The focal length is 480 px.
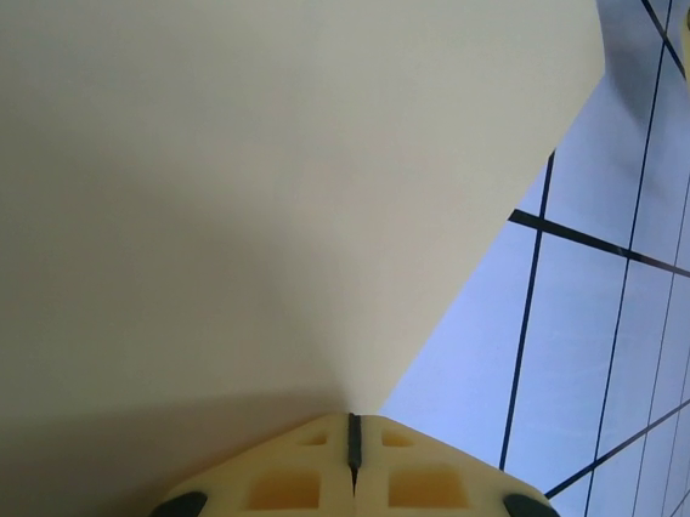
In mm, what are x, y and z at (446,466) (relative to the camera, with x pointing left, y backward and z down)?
(-15, -70, 31)

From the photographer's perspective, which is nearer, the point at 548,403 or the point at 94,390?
the point at 94,390

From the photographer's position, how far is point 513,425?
154 mm

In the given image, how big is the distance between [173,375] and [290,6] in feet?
0.196

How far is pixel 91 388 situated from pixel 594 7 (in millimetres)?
182

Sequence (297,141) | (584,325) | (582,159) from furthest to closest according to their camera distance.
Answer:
1. (584,325)
2. (582,159)
3. (297,141)

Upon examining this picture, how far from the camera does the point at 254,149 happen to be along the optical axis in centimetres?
7.5

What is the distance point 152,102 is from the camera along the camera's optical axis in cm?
6.3

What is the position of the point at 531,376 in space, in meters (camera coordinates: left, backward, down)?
(-0.062, -0.159, 0.039)

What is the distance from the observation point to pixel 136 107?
6.2cm

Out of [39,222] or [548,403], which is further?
[548,403]

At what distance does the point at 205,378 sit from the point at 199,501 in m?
0.018

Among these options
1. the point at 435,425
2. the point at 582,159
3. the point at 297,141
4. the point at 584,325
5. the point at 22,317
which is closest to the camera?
the point at 22,317

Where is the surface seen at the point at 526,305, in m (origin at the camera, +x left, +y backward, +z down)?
(-0.057, -0.150, 0.015)

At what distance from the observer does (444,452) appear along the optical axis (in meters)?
0.075

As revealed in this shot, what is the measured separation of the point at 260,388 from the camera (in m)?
0.082

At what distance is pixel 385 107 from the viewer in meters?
0.095

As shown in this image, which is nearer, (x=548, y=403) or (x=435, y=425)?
(x=435, y=425)

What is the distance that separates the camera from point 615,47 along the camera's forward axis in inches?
6.94

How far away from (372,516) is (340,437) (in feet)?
0.073

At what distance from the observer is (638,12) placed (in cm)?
18.9

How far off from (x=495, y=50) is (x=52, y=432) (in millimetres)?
121
